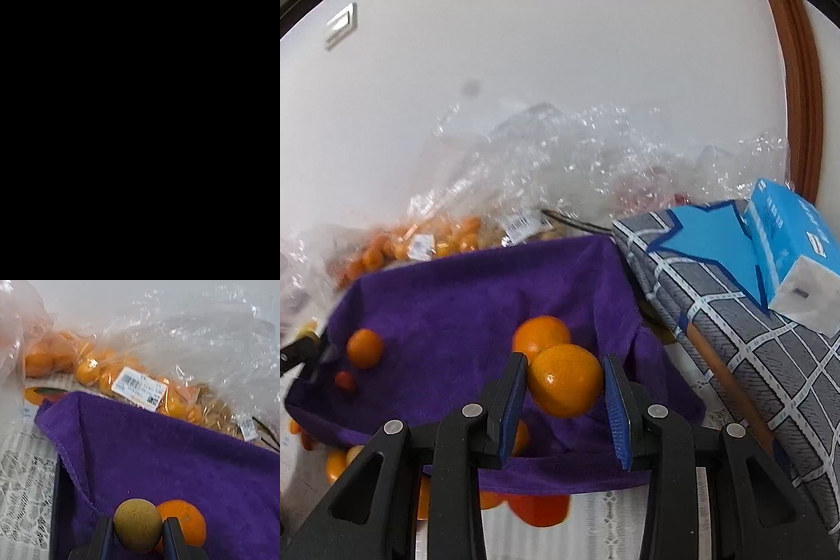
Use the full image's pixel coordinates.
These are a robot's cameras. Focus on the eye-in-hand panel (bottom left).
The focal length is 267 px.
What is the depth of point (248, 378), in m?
0.37
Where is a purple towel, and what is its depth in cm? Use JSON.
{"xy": [185, 455], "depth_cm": 26.6}
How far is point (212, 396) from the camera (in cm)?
35.0
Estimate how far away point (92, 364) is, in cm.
30.0
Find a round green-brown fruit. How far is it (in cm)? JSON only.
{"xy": [137, 524], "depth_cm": 10.9}
